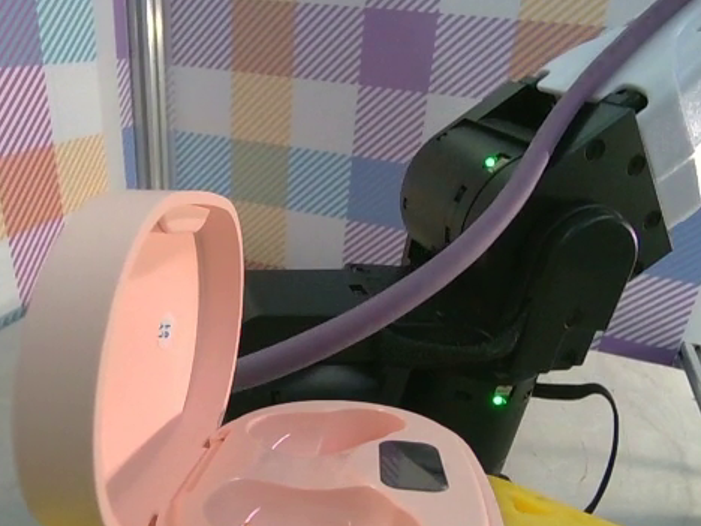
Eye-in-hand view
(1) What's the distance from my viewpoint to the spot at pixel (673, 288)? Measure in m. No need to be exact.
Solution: 0.71
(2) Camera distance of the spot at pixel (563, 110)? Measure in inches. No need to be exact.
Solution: 7
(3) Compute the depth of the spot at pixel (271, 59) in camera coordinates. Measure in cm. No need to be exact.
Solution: 77
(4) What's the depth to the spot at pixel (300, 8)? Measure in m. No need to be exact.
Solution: 0.73
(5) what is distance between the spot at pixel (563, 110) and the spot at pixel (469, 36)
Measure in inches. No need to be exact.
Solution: 22
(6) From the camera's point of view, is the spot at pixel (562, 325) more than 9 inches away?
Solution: no
